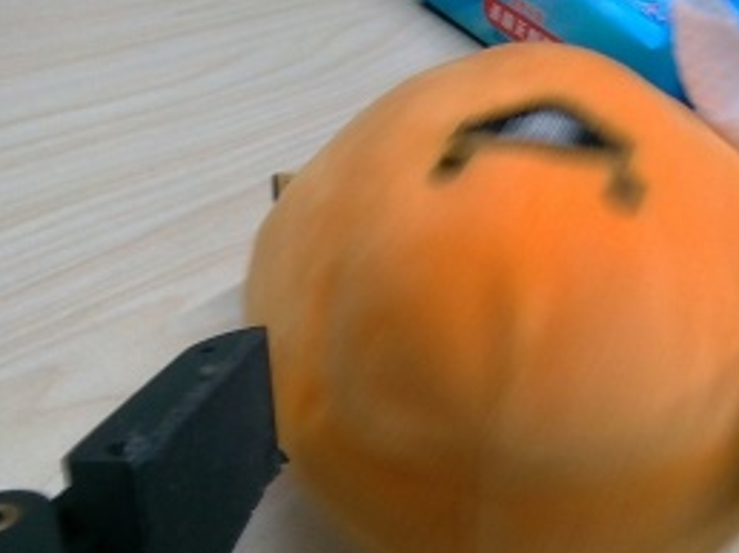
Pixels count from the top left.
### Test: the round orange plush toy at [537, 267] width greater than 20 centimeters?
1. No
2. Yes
1

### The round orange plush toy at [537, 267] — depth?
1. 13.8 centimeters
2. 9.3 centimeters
2

